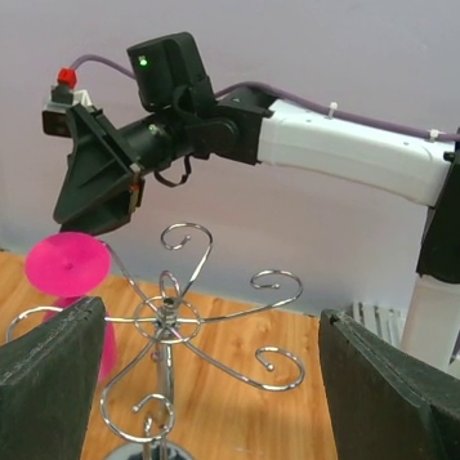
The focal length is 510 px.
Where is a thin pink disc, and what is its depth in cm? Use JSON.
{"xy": [68, 263], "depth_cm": 45.2}
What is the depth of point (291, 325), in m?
0.900
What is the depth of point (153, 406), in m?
0.731
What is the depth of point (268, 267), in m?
0.948
